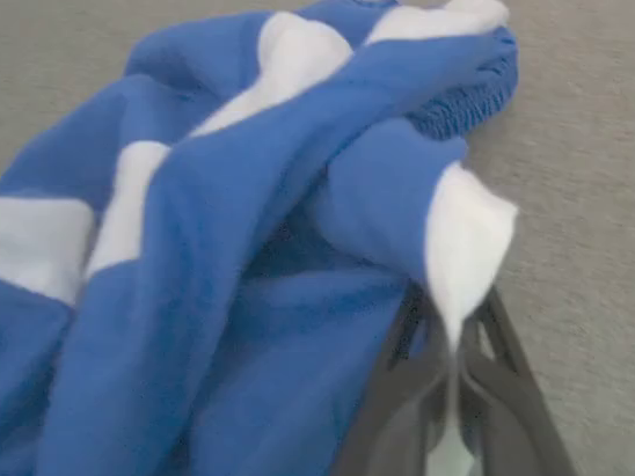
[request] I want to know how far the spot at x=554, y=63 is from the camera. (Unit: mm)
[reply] about 222 mm
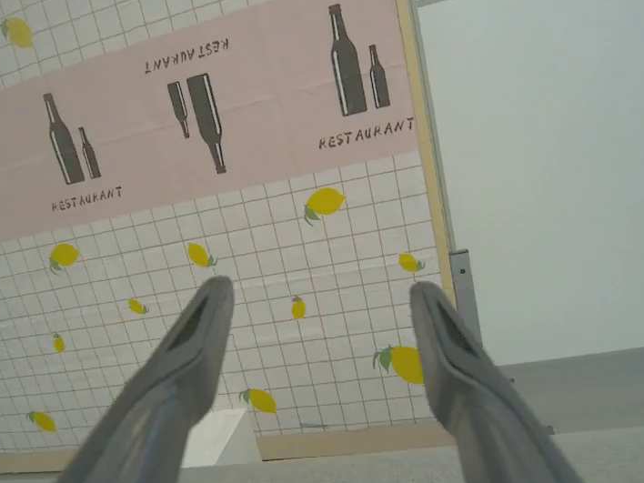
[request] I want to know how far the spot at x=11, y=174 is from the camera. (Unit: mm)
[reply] about 925 mm
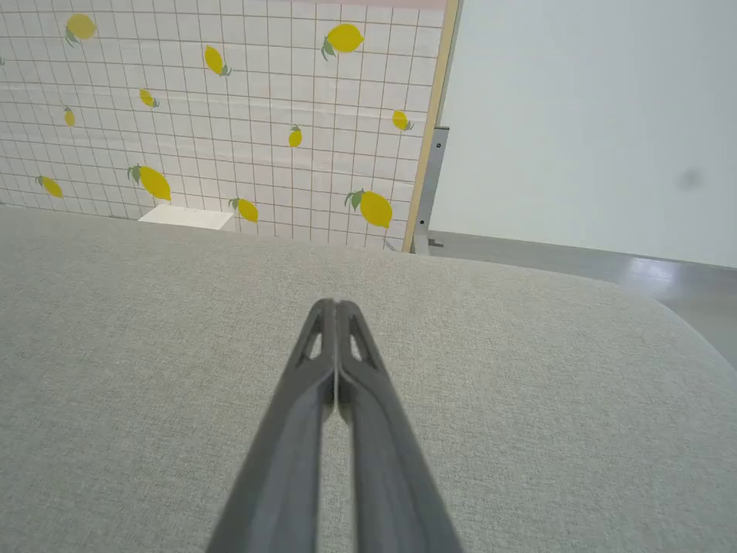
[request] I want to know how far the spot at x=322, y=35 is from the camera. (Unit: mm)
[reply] about 736 mm
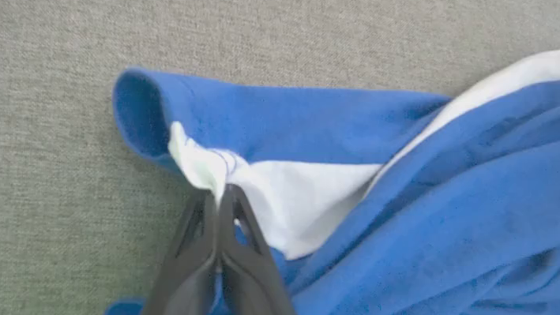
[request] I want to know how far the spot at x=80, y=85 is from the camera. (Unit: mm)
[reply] about 116 mm
